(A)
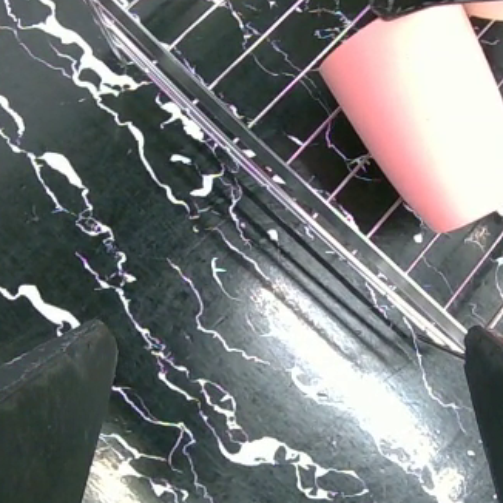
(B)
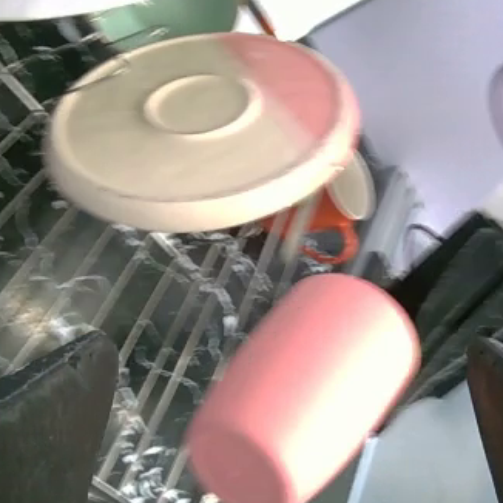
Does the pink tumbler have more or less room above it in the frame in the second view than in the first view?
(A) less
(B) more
(B)
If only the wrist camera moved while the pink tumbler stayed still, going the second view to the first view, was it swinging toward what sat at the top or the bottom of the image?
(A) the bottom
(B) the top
(A)
